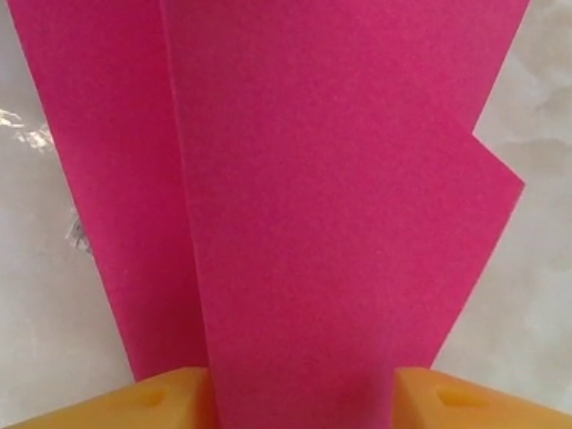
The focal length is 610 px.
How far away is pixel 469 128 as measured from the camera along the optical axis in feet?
0.391

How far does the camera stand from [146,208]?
0.104 metres

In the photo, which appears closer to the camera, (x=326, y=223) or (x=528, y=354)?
(x=326, y=223)

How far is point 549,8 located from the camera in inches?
4.94

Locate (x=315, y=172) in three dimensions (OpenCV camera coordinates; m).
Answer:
(0.005, -0.007, 0.100)

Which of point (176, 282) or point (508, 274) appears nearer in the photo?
point (176, 282)

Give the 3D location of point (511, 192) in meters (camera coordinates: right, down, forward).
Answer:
(0.045, -0.004, 0.119)

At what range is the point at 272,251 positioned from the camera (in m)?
0.099

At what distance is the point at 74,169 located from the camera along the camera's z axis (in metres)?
0.102

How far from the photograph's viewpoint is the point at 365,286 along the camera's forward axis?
0.107m

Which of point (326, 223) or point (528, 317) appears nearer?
point (326, 223)

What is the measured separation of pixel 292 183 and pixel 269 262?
0.044 feet

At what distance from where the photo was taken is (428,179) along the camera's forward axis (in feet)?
0.361

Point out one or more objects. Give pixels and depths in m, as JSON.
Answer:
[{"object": "paper", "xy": [331, 176], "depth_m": 0.102}]

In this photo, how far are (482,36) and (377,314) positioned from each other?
0.190ft

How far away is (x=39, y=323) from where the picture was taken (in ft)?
0.339

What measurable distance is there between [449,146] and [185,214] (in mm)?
50

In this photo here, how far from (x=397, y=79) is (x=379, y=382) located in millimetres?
55
